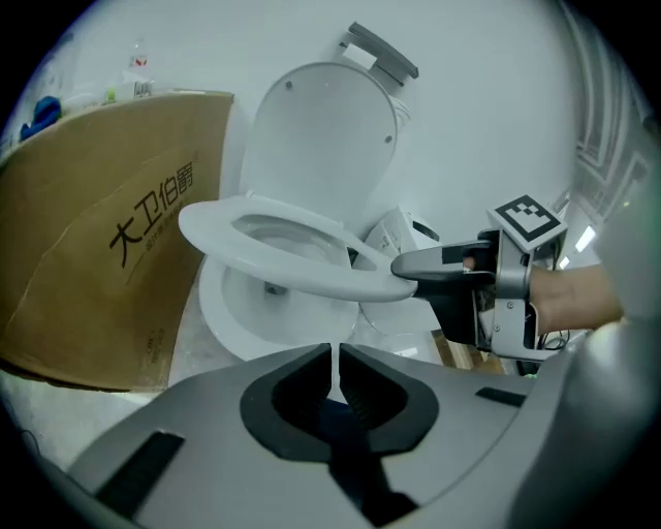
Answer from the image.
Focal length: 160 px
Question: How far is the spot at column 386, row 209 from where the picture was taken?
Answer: 0.865m

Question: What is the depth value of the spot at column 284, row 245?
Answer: 0.491m

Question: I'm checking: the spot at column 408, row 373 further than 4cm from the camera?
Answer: yes

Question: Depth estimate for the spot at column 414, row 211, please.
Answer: 0.892m

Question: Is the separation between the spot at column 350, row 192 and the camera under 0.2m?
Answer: no

